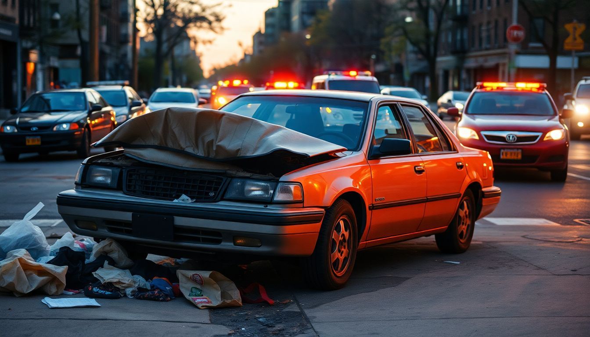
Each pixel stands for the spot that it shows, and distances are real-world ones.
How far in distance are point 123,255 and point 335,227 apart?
1528 mm

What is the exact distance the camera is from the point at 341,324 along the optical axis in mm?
5242

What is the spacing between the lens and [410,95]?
113 ft

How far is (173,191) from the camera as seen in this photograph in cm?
587

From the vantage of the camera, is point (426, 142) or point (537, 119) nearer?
point (426, 142)

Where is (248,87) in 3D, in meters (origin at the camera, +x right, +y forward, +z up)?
(-1.79, 32.97, 3.13)

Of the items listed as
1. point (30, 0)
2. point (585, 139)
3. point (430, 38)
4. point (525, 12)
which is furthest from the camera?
point (430, 38)

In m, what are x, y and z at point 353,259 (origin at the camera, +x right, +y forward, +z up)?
(0.43, 6.34, -0.68)

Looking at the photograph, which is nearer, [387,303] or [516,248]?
[387,303]

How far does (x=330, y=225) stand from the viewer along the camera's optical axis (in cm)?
588

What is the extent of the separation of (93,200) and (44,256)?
2.28 ft

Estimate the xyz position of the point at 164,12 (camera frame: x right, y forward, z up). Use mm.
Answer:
(-9757, 63781, 11659)

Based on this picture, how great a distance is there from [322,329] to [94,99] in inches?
605

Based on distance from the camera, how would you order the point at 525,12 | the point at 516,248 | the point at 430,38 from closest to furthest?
the point at 516,248 < the point at 525,12 < the point at 430,38

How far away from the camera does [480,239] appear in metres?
9.09

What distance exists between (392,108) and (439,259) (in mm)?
1556

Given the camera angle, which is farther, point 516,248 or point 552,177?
point 552,177

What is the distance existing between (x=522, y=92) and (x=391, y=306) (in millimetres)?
11365

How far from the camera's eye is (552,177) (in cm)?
1538

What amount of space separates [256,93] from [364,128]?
124 centimetres

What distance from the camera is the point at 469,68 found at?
242 ft

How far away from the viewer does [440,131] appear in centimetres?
785

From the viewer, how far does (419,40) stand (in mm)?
70312
